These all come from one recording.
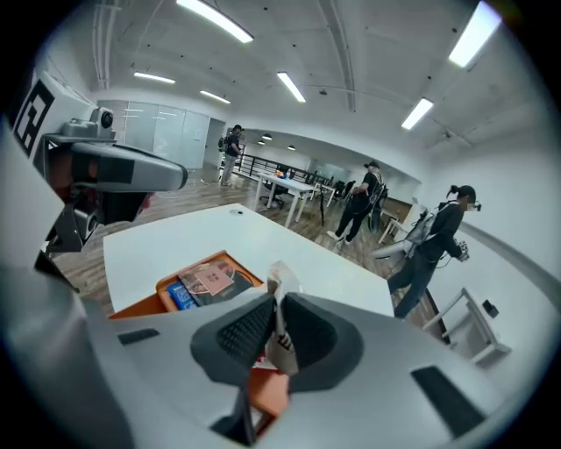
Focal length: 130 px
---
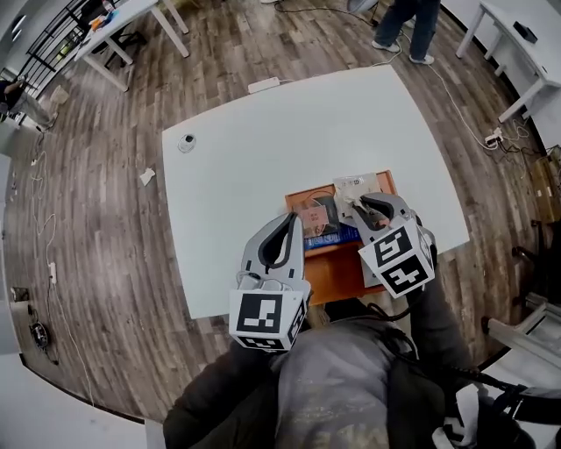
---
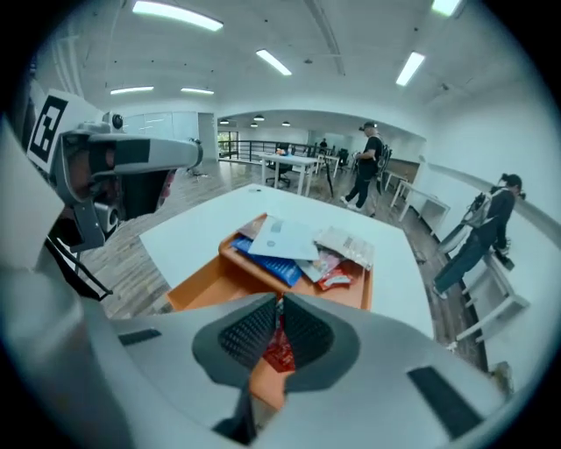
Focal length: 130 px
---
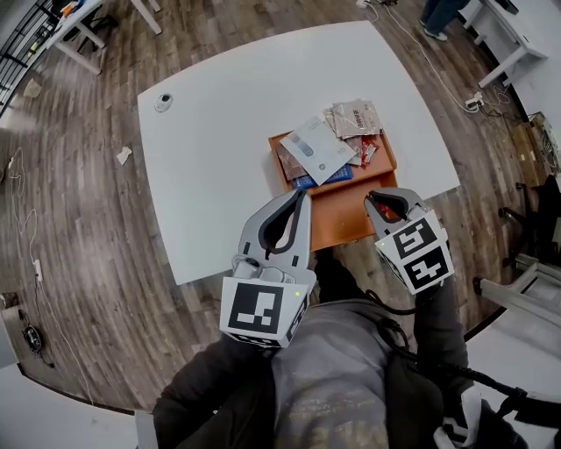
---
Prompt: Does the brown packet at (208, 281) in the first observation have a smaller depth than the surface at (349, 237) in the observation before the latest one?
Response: Yes

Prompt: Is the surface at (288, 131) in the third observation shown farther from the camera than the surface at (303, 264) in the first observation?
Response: Yes

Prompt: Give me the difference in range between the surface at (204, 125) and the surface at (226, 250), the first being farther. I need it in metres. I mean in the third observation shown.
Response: 3.83 m

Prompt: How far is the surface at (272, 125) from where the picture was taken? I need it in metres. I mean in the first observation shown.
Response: 3.98 m

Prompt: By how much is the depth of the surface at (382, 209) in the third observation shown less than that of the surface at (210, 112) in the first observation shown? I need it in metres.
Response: 1.20 m

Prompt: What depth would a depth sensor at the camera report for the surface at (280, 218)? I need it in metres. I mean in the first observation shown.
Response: 2.54 m

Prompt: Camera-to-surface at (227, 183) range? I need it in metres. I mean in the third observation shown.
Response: 3.00 m

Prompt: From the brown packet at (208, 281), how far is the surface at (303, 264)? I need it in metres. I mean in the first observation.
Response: 0.29 m

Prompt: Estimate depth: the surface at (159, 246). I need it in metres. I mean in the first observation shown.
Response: 0.27 m

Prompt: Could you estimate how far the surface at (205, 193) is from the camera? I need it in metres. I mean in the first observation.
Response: 2.65 m

